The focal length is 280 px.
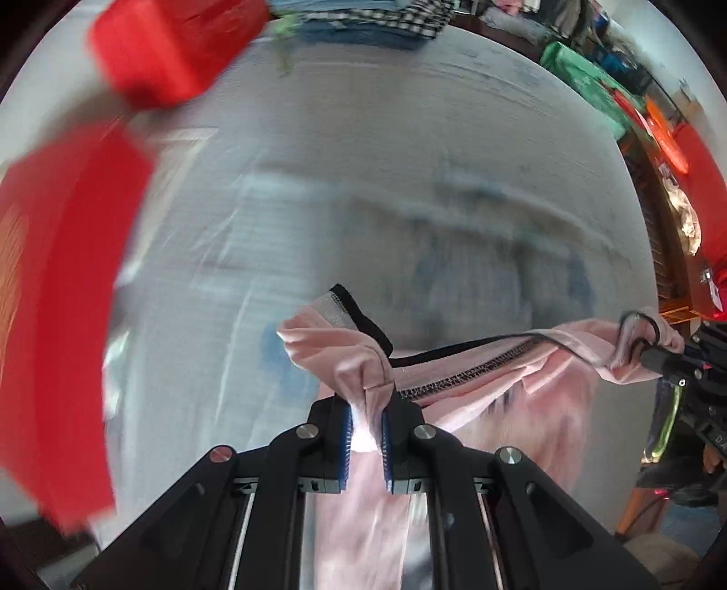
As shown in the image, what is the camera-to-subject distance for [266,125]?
0.25 m

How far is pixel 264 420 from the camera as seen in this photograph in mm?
193

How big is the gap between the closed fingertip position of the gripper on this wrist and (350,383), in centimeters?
2.3

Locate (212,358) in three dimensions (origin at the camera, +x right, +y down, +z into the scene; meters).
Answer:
(-0.121, 0.043, 0.201)

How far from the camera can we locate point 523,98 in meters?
0.28

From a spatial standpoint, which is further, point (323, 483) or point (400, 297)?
point (400, 297)

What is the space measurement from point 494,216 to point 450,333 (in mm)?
125

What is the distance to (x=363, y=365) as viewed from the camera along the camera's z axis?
11.2cm

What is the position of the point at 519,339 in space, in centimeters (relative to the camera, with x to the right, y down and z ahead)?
(9.8, 2.1, 15.3)

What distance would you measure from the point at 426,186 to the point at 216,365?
24.3 centimetres

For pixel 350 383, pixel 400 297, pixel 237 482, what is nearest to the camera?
pixel 237 482

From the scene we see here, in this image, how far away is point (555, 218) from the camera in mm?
244

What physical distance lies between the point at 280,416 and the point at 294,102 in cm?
33.3

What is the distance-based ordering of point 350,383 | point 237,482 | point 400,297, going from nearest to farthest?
1. point 237,482
2. point 350,383
3. point 400,297

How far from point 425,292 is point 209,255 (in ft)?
0.62

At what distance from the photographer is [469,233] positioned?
0.23 meters

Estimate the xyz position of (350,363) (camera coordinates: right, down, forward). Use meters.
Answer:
(-0.005, 0.023, 0.111)

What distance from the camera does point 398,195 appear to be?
0.778 feet

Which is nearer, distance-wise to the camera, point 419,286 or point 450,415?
point 450,415

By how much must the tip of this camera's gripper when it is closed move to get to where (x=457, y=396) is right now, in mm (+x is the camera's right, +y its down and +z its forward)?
(51, 14, 9)

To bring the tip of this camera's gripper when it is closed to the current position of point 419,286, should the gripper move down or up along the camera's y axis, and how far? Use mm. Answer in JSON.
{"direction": "up", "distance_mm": 51}

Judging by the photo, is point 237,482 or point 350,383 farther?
point 350,383

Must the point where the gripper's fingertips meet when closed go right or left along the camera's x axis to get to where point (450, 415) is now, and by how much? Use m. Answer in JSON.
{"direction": "right", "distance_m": 0.047}

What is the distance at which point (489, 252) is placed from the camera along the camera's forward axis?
232 millimetres

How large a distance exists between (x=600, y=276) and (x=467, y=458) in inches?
12.02

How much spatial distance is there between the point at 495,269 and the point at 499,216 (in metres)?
0.06

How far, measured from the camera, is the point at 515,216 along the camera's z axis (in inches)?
9.47
